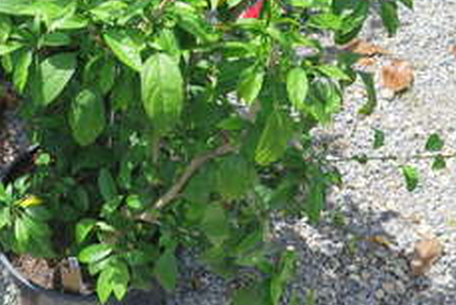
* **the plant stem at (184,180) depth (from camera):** 1.58 m
